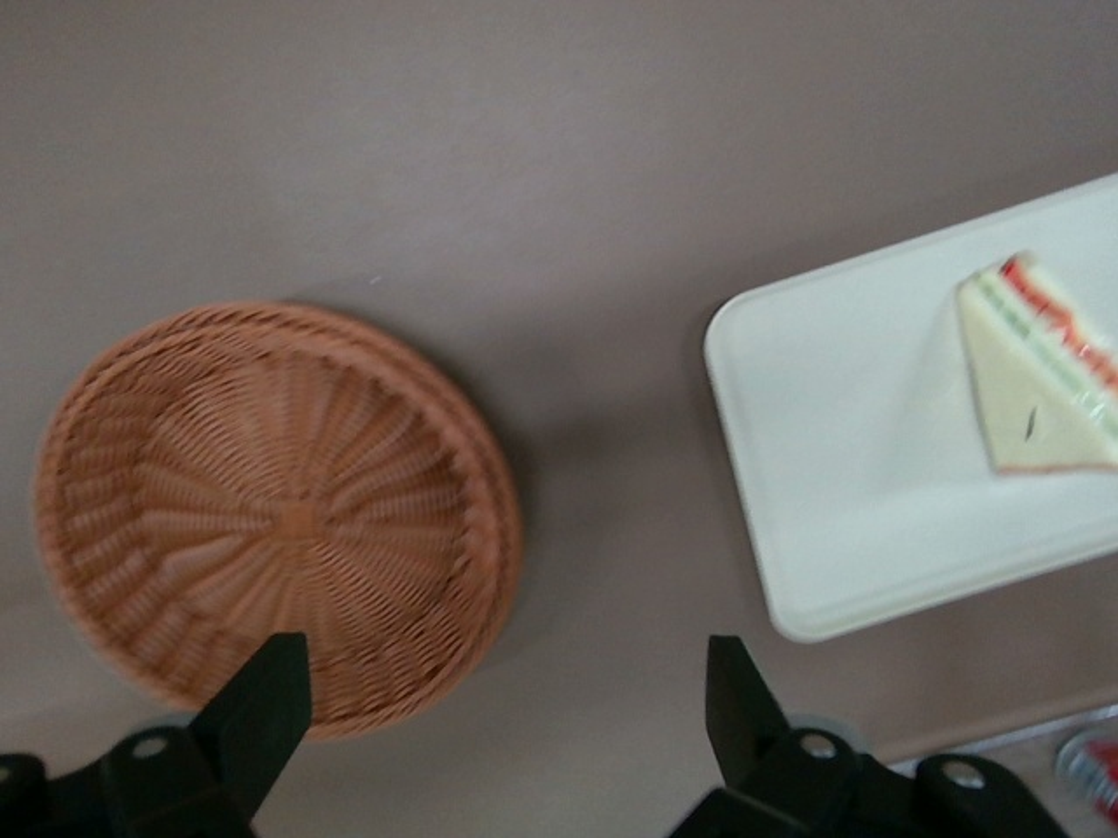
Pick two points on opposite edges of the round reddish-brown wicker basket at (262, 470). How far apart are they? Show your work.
True span ≈ 28.6 cm
Edge pixels: (41, 460), (518, 568)
Span in the image = √((518 − 41)² + (568 − 460)²) = 489 px
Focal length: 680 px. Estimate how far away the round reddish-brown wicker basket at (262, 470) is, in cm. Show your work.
Depth = focal length × true span ÷ span in the image = 680 × 28.6 ÷ 489 = 39.8 cm
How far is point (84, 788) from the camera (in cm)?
10.1
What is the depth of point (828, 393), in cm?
46.2
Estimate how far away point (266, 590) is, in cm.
46.8
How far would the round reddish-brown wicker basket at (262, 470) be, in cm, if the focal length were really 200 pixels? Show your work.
Depth = focal length × true span ÷ span in the image = 200 × 28.6 ÷ 489 = 11.7 cm
